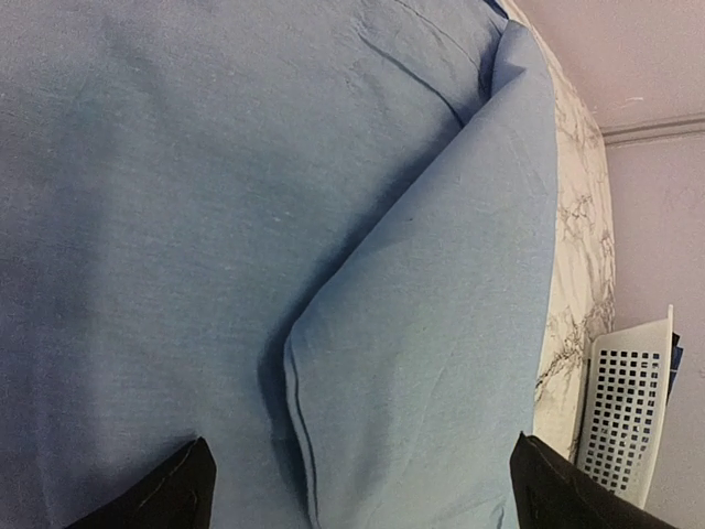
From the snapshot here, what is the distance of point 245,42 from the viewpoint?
4.12 inches

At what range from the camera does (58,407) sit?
6.9 cm

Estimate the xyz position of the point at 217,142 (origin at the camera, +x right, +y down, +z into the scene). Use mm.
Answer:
(-42, -38, 100)

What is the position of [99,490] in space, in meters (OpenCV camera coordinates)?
(-0.071, 0.060, 0.073)

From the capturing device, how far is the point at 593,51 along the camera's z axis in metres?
0.384

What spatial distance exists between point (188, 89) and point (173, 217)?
0.039 meters

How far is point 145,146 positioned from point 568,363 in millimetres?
388

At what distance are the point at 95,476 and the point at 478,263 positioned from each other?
16.6 cm

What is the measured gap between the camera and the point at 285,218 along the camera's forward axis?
4.56 inches

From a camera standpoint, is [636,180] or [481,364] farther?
[636,180]

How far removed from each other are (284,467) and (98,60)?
0.456 ft

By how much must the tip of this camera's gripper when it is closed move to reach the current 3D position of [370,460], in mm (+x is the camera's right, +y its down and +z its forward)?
(3, 18, 35)

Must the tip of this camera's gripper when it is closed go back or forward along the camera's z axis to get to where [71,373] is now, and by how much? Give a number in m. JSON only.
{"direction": "back", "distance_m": 0.021}

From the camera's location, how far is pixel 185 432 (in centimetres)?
9.2

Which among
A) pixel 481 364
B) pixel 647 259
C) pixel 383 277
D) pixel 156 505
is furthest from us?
pixel 647 259

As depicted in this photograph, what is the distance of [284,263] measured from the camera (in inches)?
4.55

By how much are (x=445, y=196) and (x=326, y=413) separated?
9.6cm

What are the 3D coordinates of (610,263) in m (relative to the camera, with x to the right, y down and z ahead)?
(0.410, -0.013, 0.512)

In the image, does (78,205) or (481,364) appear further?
(481,364)

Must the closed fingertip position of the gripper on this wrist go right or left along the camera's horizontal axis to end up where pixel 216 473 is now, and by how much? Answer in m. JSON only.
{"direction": "left", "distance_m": 0.044}

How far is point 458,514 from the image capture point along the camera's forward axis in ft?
0.569

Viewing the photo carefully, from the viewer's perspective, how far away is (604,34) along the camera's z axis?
345mm

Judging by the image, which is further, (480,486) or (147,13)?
(480,486)

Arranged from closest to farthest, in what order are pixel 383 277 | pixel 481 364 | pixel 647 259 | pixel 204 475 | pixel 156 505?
pixel 156 505 → pixel 204 475 → pixel 383 277 → pixel 481 364 → pixel 647 259

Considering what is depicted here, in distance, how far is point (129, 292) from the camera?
84 mm

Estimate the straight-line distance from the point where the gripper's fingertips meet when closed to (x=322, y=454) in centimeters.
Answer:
2.9

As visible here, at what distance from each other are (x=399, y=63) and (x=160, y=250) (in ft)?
0.442
